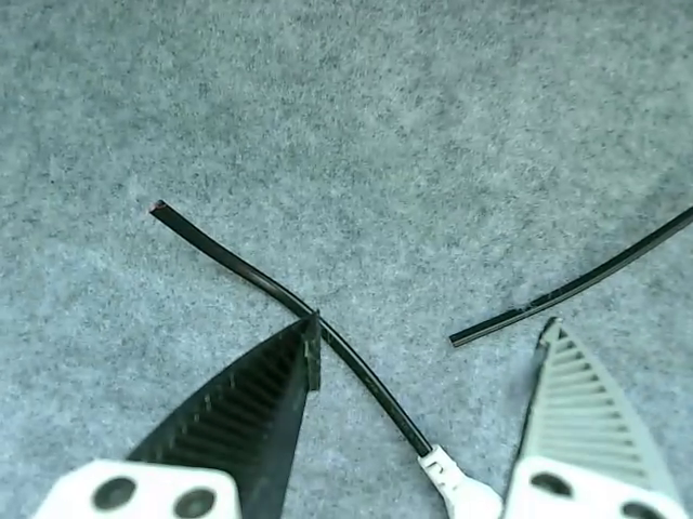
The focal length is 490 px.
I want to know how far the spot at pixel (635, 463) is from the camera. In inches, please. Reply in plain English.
The picture puts the spot at pixel (635, 463) at a depth of 3.0 in.
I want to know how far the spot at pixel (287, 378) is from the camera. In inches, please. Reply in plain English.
The picture puts the spot at pixel (287, 378) at a depth of 4.3 in.
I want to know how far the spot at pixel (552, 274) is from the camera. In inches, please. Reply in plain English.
The picture puts the spot at pixel (552, 274) at a depth of 6.7 in.
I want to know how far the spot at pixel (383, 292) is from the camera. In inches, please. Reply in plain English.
The picture puts the spot at pixel (383, 292) at a depth of 6.8 in.
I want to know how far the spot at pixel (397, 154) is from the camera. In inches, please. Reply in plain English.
The picture puts the spot at pixel (397, 154) at a depth of 6.7 in.
